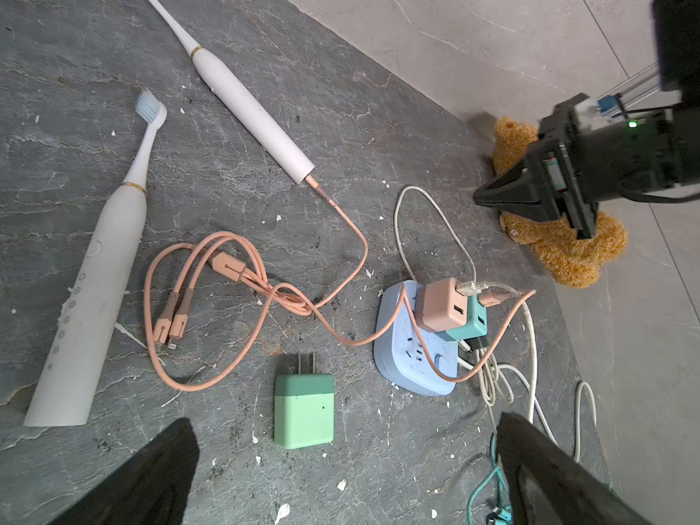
For someone facing the lens head-on, which arm, left or right, could reach the teal adapter without crossing their body?
A. left
B. right

A

Turning the image 90 degrees clockwise, in which half would the teal adapter land, top or bottom?
A. top
B. bottom

B

Could a small rightward step, from the camera's view, help line the gripper up with the blue power strip?
A. no
B. yes

B

